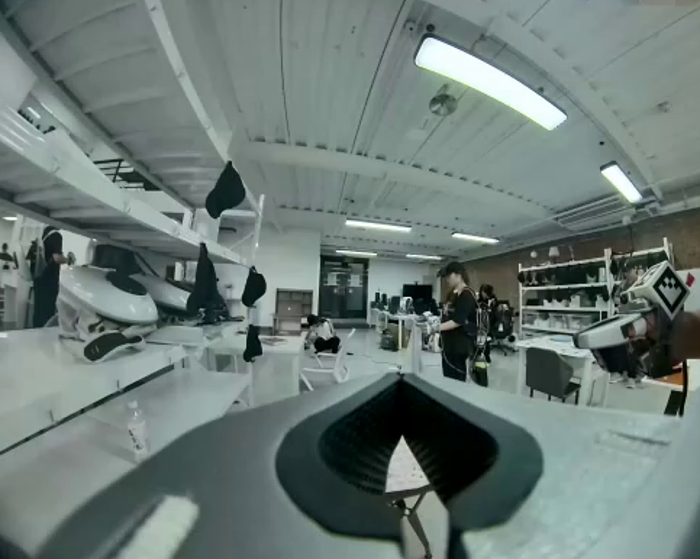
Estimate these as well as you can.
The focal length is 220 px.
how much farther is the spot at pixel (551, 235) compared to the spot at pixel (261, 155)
80 centimeters

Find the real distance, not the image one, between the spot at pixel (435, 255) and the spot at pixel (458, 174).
250 centimeters

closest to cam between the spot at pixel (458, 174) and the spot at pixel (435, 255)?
the spot at pixel (458, 174)

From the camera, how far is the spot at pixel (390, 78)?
127 centimeters

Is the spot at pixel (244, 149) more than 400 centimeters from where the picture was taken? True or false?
false

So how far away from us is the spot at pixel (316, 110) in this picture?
172 centimeters

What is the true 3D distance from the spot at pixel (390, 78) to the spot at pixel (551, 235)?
405 centimeters

